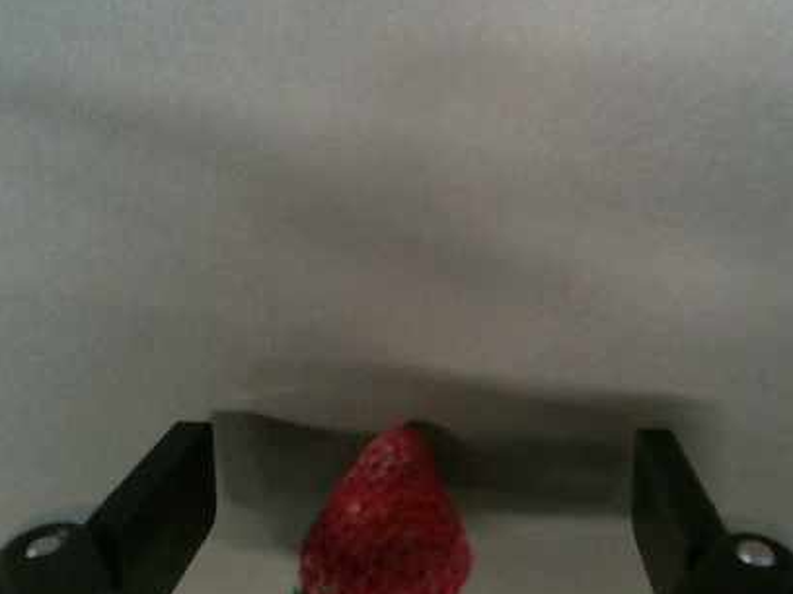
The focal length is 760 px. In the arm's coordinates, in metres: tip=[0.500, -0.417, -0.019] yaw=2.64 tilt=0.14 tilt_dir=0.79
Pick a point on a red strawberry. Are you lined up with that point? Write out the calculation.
Red strawberry: at (384, 552)
Going straight down, the gripper lands at: (424, 474)
Error right in the image ≈ -0.004 m
Error up in the image ≈ 0.007 m (as if seen from straight overhead; perspective puts the point's pixel below the landing spot)
Image right, in the arm's axes = (cos(yaw), sin(yaw)) = (cos(2.64), sin(2.64)) = (-0.877, 0.481)
Image up, in the arm's axes = (-sin(yaw), cos(yaw)) = (-0.481, -0.877)
Move = error right × image right + error up × image up = -0.004 × (-0.877, 0.481) + 0.007 × (-0.481, -0.877) = (0.000, -0.008) m
Goal = tip + move = (0.500, -0.417) + (0.000, -0.008) = (0.500, -0.425) m
Length of the move = √(0.000² + (-0.008)²) = 0.008 m
Lined up (within 0.02 m)? 0.008 < 0.02, so yes
